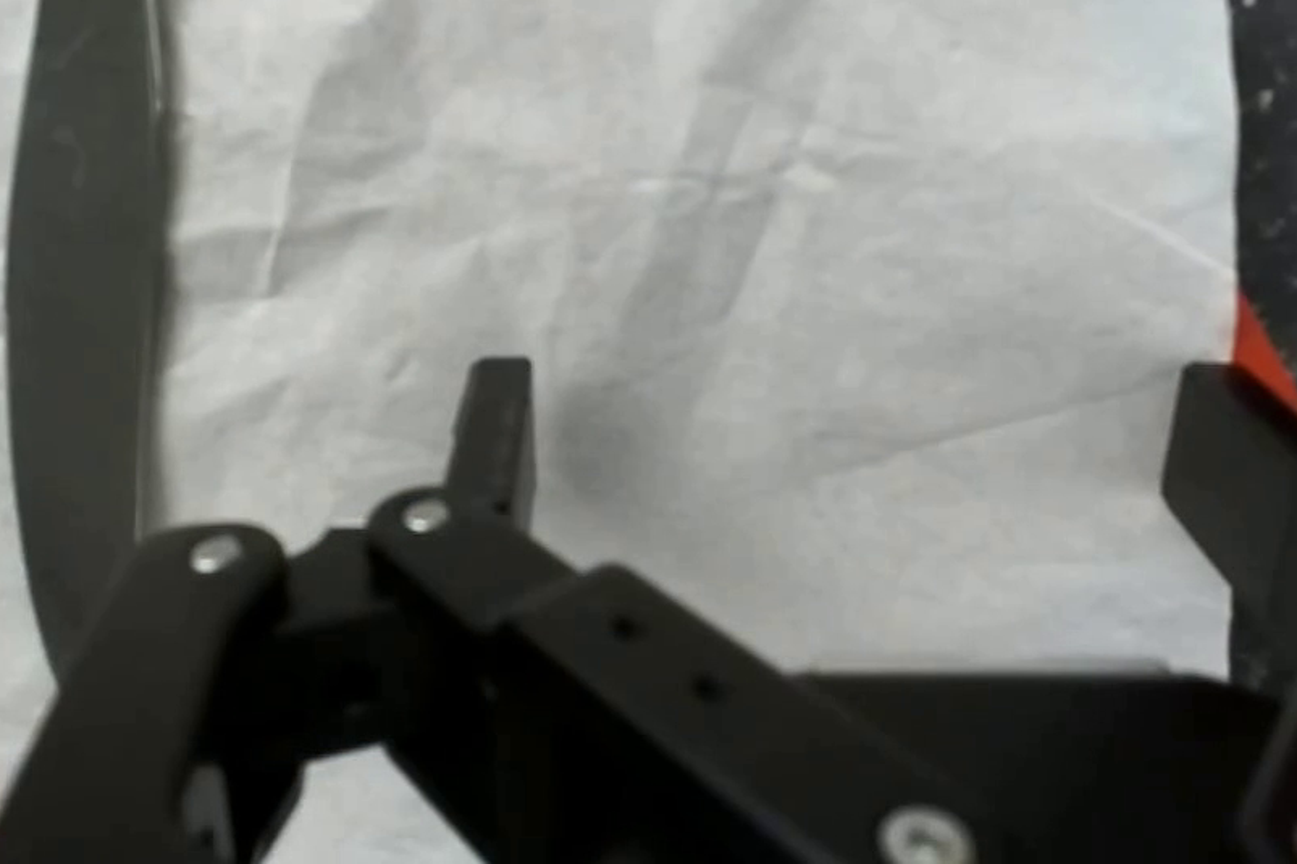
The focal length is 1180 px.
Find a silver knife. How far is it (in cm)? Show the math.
Position in the image: (91, 167)
Edge pixels: (13, 182), (164, 191)
Apparent size = √((164 - 13)² + (191 - 182)²) = 151 px
Actual size ≈ 2.2 cm
Distance = focal length × actual size / apparent size = 1180 × 2.2 / 151 = 17.2 cm
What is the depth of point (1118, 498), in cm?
16.8
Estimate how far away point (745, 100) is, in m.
0.16
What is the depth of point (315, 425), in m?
0.17
